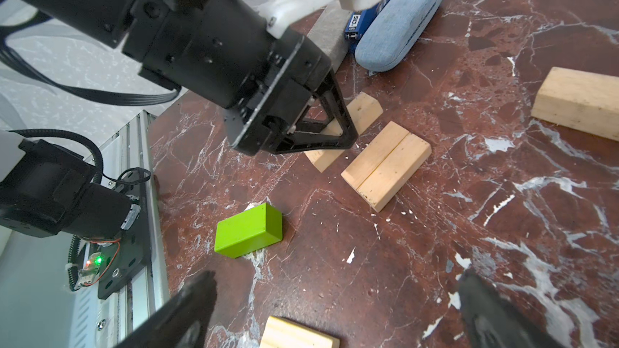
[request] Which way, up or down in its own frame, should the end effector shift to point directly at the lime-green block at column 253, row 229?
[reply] down
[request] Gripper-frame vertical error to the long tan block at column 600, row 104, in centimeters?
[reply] up 3.3 cm
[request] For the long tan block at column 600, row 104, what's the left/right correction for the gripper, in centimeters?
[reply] right 18.9 cm
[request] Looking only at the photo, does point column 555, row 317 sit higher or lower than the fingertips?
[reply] lower
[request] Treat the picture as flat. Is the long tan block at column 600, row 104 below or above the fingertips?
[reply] above
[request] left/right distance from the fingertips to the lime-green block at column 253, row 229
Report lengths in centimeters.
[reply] left 7.5 cm
